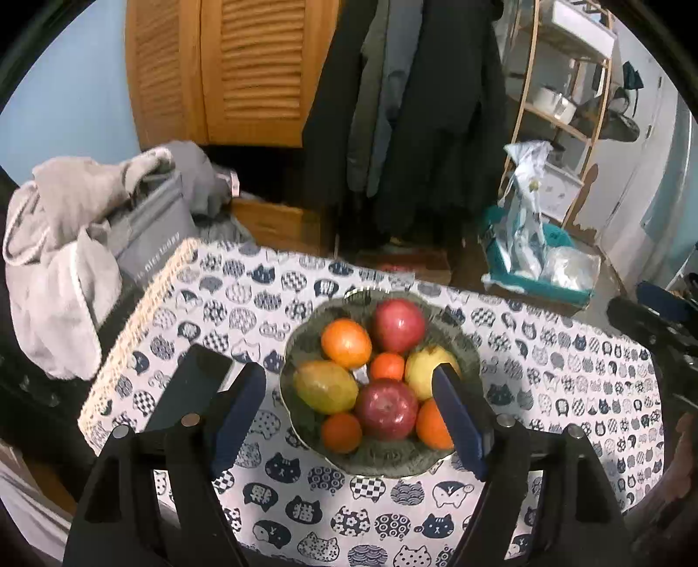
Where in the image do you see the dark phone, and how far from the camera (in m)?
(188, 388), 0.289 m

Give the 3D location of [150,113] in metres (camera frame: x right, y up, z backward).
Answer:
(-0.680, 0.625, -0.573)

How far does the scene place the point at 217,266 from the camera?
0.416 metres

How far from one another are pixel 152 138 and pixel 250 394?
106.0 cm

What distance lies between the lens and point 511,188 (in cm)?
46.3

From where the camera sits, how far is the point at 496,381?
0.317 meters

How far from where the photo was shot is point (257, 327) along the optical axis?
0.371m

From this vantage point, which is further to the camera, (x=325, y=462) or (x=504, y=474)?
(x=325, y=462)

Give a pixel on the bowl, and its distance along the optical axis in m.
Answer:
(467, 345), 0.323 m

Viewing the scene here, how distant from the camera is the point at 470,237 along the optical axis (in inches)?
26.90

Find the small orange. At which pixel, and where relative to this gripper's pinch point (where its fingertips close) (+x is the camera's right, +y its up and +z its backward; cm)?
(341, 432), offset (-0.5, -10.6, -11.7)

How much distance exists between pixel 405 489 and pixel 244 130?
2.788 feet

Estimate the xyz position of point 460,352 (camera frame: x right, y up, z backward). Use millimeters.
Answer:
(151, -78, -329)

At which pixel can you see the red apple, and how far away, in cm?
[386, 408], 26.0 cm

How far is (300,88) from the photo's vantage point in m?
0.494

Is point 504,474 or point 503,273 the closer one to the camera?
point 504,474

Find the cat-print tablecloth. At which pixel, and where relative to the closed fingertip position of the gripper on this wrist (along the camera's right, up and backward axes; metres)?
(566,392), offset (0.381, -0.135, -0.193)

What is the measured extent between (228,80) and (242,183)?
422mm

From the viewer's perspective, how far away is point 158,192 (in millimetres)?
351

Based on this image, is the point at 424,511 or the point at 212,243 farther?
the point at 212,243

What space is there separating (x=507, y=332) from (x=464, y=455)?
36.1cm

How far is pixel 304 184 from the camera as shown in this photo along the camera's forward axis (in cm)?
61.6
